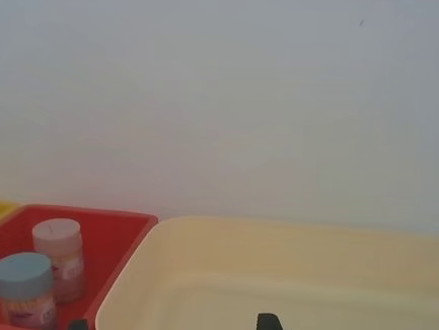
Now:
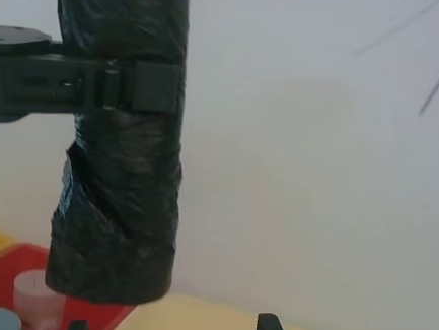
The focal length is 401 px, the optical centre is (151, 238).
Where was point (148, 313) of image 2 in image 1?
[161, 237]
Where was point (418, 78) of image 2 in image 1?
out of view
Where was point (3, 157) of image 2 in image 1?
out of view
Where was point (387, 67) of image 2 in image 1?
out of view
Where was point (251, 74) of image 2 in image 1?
out of view
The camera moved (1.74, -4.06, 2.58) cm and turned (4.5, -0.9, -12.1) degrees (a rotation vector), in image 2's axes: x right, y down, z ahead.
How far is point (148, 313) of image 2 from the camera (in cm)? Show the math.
Match in image 1: (161, 237)
Lens distortion: small
With the camera's turn undone = (161, 237) rotated by (-4.5, 0.9, 12.1) degrees = (164, 271)
Shift in y = 271 - 313 = -42 px
Pixels from centre = 271 - 238 = 33 px
Depth = (focal length × move down - pixels from centre × move ahead) / shift = (401 × (-4.06) - 33 × 2.58) / (-42) = (-1628.06 - 85.14) / (-42) = -1713.2 / (-42) = 40.8 cm
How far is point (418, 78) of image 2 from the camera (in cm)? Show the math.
Match in image 1: out of view, so can't triangulate
Estimated depth ≈ 35.5 cm
